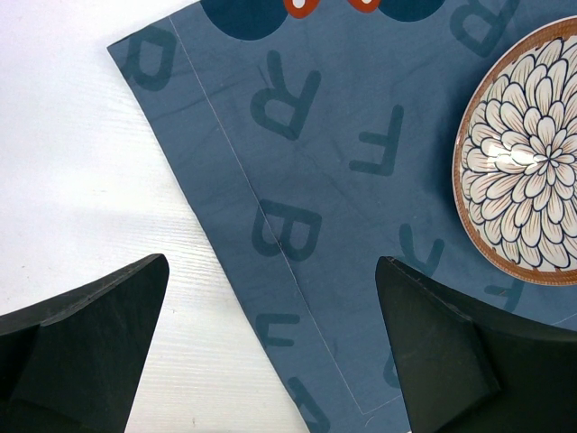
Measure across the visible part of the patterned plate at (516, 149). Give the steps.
Actual size ≈ 17.3 cm
Opposite edges: (514, 46), (514, 275)
Apparent size = 275 − 46 = 229 px
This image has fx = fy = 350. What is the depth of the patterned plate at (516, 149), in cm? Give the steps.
Depth = focal length × actual size / apparent size = 350 × 17.3 / 229 = 26.4 cm
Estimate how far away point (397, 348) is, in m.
0.124
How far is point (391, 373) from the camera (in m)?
0.324
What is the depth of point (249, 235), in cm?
28.9
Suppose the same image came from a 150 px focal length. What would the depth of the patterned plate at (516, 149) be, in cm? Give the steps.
Depth = focal length × actual size / apparent size = 150 × 17.3 / 229 = 11.3 cm
